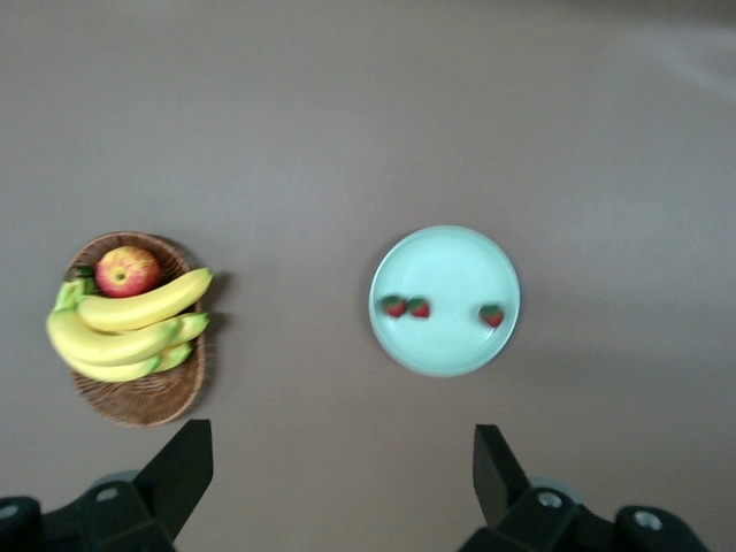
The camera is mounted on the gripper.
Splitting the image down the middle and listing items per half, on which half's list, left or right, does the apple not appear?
Right.
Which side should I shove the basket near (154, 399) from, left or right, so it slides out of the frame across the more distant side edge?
Left.
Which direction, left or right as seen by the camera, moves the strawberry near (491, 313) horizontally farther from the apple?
Right.
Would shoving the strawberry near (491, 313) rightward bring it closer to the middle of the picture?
No.
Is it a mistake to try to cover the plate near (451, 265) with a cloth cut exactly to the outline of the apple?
Yes.
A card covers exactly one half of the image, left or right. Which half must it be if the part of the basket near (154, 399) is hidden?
Left.
